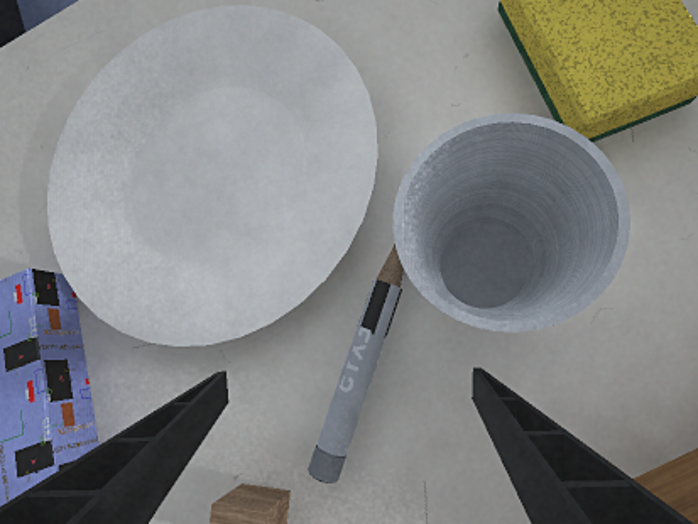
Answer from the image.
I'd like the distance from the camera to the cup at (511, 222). around 17.7 centimetres
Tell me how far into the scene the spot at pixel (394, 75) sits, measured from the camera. around 22.3 centimetres
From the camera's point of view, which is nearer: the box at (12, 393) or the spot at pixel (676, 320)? the spot at pixel (676, 320)
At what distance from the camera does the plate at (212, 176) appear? around 23.4 centimetres
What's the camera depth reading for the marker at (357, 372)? around 17.9 centimetres
